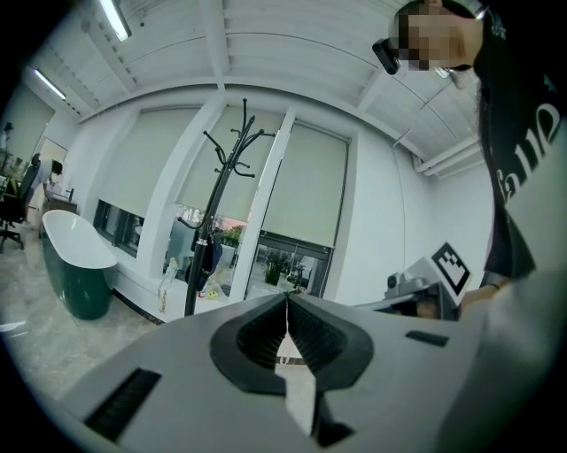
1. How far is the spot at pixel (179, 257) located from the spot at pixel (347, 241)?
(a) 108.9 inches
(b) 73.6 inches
b
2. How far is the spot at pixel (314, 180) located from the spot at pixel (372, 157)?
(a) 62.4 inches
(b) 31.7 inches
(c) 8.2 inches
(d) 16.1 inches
b
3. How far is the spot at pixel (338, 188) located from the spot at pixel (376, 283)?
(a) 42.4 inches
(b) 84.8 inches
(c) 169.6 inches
a
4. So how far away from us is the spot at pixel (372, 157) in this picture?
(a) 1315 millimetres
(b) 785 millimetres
a
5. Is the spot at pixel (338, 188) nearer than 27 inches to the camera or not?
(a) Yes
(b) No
b
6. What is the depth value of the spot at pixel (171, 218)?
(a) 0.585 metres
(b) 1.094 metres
b
